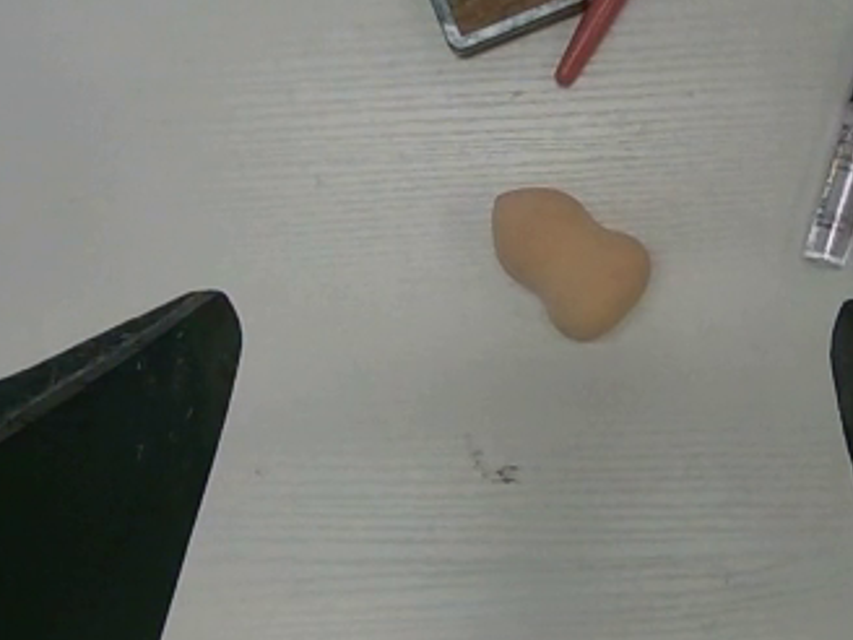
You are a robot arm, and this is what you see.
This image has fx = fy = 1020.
- Which vertical edge of the picture, left or right, is furthest from the beige sponge?
- left
- Is the beige sponge more or less of a hazard to an arm working on the left side of the view than to one on the right?
- less
